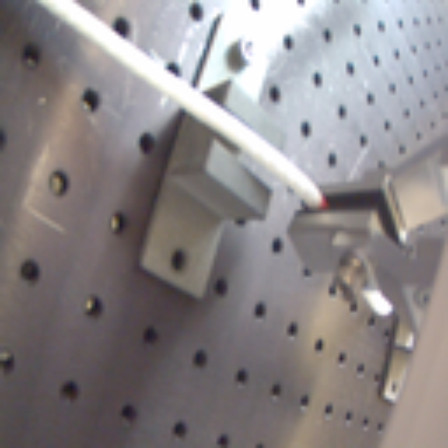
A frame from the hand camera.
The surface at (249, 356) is 0.0 cm above the tabletop.
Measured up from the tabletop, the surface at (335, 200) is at 4.6 cm.
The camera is 12.8 cm above the tabletop.
